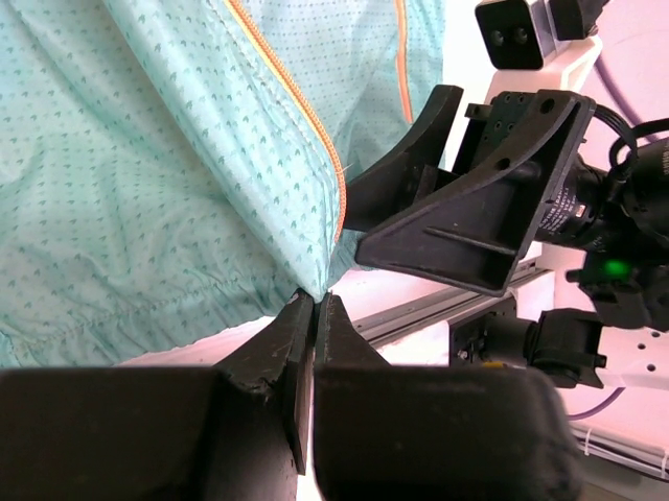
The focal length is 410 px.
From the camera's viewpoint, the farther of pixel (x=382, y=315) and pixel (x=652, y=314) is pixel (x=382, y=315).
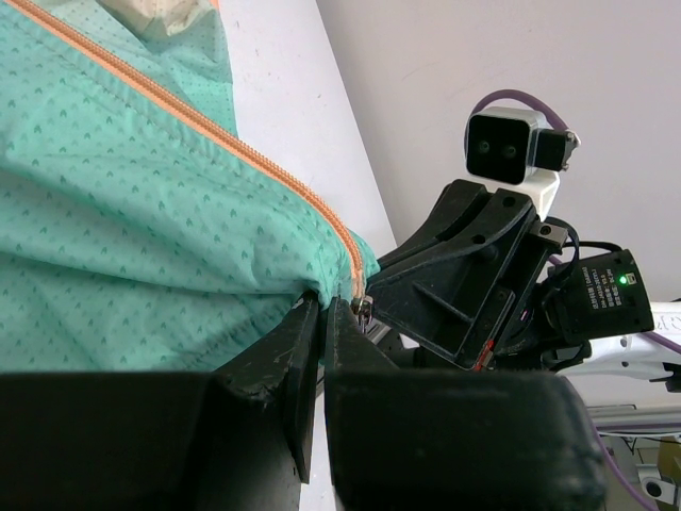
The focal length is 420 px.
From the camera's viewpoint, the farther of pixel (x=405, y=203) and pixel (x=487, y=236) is pixel (x=405, y=203).
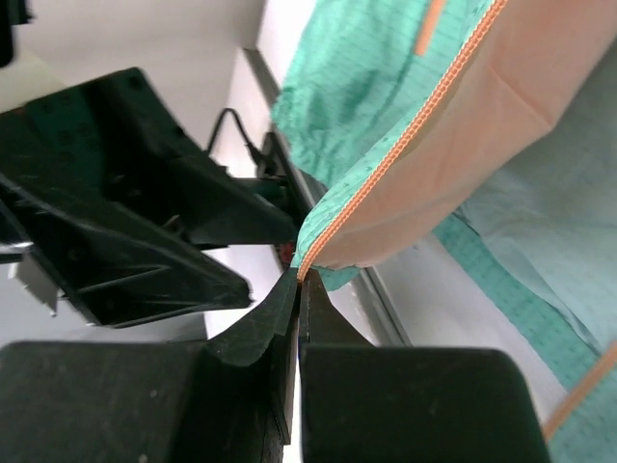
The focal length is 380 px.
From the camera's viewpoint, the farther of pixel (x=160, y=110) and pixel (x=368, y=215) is pixel (x=160, y=110).
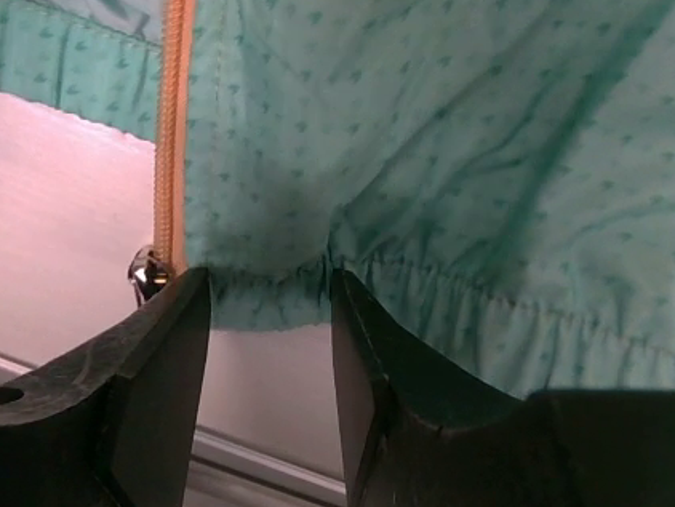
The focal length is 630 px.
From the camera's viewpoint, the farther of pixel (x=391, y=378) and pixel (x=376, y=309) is pixel (x=376, y=309).
